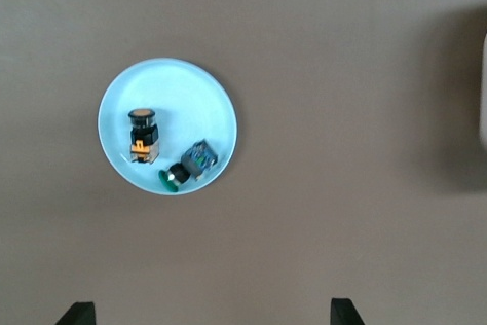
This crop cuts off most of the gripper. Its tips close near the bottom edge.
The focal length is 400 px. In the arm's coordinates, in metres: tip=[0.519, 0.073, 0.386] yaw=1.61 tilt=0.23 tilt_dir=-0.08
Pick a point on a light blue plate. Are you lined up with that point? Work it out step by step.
Light blue plate: pixel (192, 107)
Spot straight below the gripper: (240, 115)
Gap right in the image ≈ -0.064 m
Gap up in the image ≈ 0.013 m
Image right, in the arm's axes = (cos(yaw), sin(yaw)) = (cos(1.61), sin(1.61)) = (-0.039, 0.999)
Image up, in the arm's axes = (-sin(yaw), cos(yaw)) = (-0.999, -0.039)
Move = gap right × image right + gap up × image up = -0.064 × (-0.039, 0.999) + 0.013 × (-0.999, -0.039) = (-0.010, -0.064) m
Goal = tip + move = (0.519, 0.073) + (-0.010, -0.064) = (0.509, 0.009) m
Distance to move = √((-0.010)² + (-0.064)²) = 0.065 m
Lined up (within 0.02 m)? 0.065 ≥ 0.02, so no
